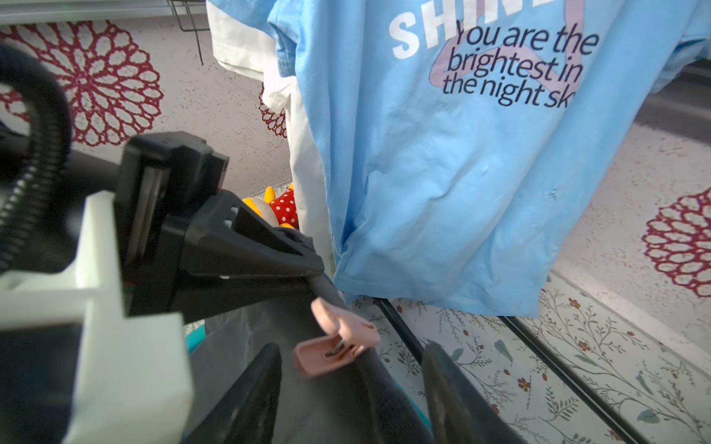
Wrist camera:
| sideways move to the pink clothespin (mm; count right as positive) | -13 |
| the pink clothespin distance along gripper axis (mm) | 7 |
